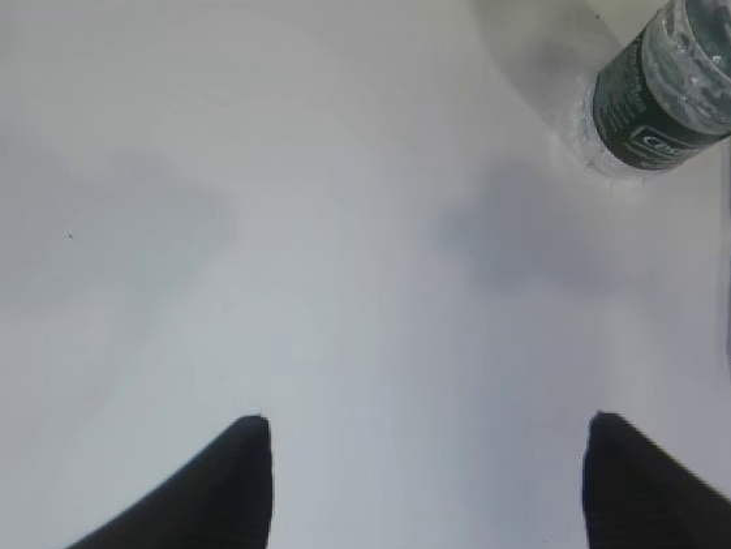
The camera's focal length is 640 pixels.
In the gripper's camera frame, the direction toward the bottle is up.
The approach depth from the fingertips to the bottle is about 14.6 cm.
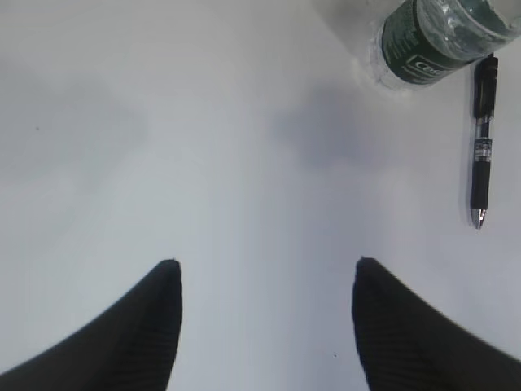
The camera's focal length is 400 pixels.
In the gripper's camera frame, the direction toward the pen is up.
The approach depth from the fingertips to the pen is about 23.4 cm.
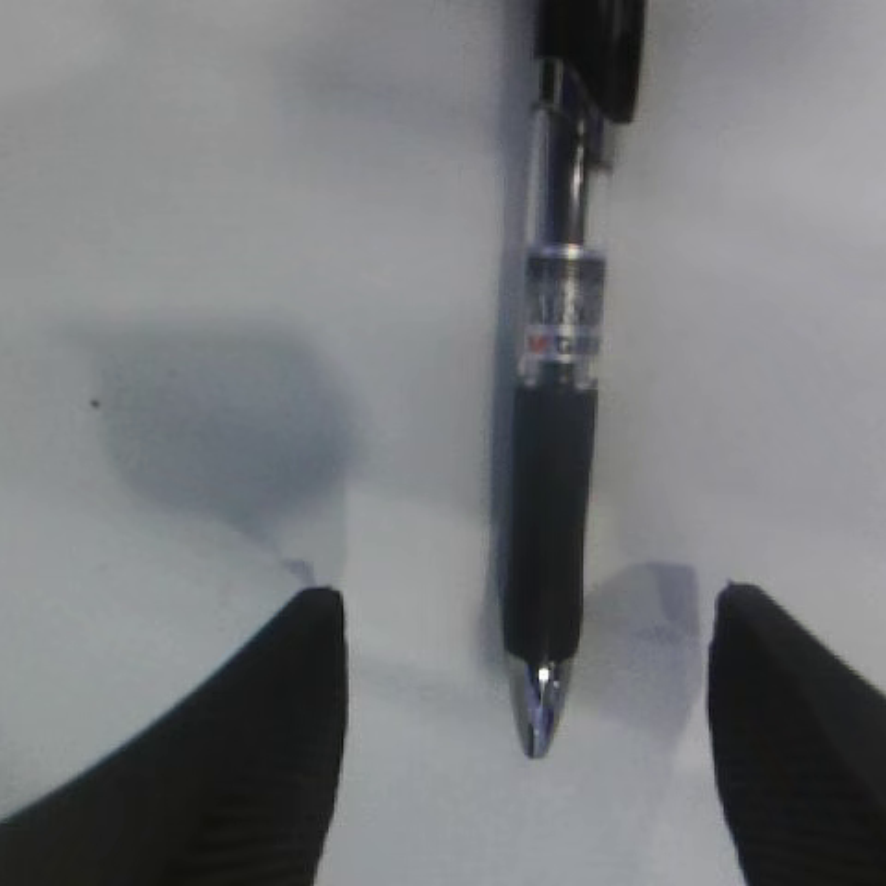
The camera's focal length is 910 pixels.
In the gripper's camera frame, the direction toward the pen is up.
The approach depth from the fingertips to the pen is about 2.2 cm.
